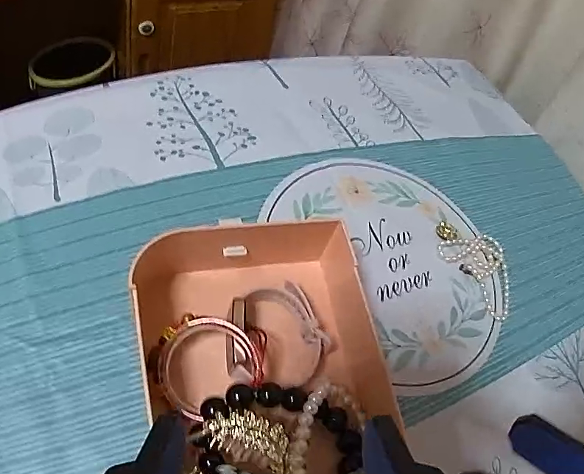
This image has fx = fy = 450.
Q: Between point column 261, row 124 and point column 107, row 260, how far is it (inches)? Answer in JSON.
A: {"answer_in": 7.3}
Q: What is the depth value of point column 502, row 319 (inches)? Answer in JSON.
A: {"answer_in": 13.3}
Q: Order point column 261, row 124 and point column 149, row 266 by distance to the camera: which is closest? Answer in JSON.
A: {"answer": "point column 149, row 266"}
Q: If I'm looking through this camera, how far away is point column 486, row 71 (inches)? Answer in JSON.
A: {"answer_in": 24.0}
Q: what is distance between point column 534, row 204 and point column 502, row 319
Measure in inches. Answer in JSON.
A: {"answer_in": 6.6}
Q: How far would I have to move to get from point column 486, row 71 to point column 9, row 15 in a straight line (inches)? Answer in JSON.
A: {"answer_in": 38.4}
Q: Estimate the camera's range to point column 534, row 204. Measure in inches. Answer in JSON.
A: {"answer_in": 17.2}
